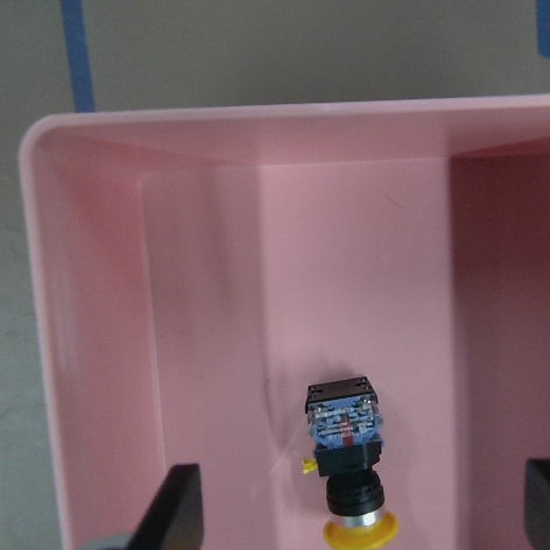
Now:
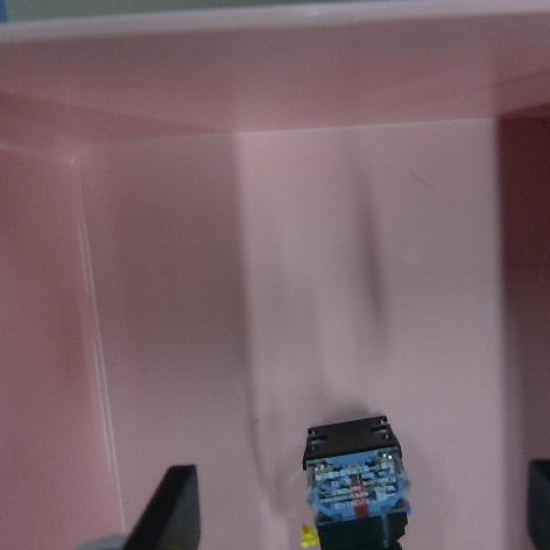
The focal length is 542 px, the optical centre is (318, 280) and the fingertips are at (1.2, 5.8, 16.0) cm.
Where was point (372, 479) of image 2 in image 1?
[356, 417]
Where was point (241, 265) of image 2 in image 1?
[261, 263]
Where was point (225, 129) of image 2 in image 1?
[251, 163]
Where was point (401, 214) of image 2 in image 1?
[378, 226]
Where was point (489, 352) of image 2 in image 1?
[443, 329]
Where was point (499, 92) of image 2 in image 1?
[449, 142]
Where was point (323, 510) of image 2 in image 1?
[320, 441]
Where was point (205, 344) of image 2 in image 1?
[232, 322]
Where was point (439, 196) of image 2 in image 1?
[406, 213]
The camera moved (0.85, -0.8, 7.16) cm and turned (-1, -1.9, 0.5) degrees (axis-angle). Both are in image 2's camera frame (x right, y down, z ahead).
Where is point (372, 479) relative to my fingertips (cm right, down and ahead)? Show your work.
Same point in image 1: (356, 417)
Lens distortion: small
Without the rotation = (356, 417) rotated by (1, 1.9, -0.5) degrees = (375, 407)
Disparity in y = 407 - 479 = -72 px
Pixels from centre = 407 - 280 = 127 px
Depth = (focal length * move down - pixels from centre * move ahead) / disparity = (542 * (-0.8) - 127 * 7.16) / (-72) = (-433.6 - 909.32) / (-72) = -1342.92 / (-72) = 18.7 cm
Right of the camera = (x - centre x) * depth / focal length = (372 - 318) * 18.7 / 542 = 1.9 cm
Down from the camera = (y - centre y) * depth / focal length = (479 - 280) * 18.7 / 542 = 6.9 cm
Offset = (right, down, depth) - fingertips = (1.9, 6.9, 18.7) - (1.2, 5.8, 16.0) = (0.7, 1.1, 2.7) cm
Would the fingertips close on that exact spot? no
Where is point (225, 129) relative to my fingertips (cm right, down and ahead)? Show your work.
Same point in image 1: (251, 163)
Lens distortion: small
Without the rotation = (251, 163) rotated by (1, 1.9, -0.5) degrees = (268, 154)
Disparity in x = 268 - 225 = 43 px
Pixels from centre = 268 - 318 = -50 px
Depth = (focal length * move right - pixels from centre * move ahead) / disparity = (542 * 0.85 - (-50) * 7.16) / 43 = (460.7 - (-358)) / 43 = 818.7 / 43 = 19.0 cm
Right of the camera = (x - centre x) * depth / focal length = (225 - 318) * 19.0 / 542 = -3.3 cm
Down from the camera = (y - centre y) * depth / focal length = (129 - 280) * 19.0 / 542 = -5.3 cm
Offset = (right, down, depth) - fingertips = (-3.3, -5.3, 19.0) - (1.2, 5.8, 16.0) = (-4.5, -11.1, 3.0) cm
Would the fingertips close on that exact spot? no
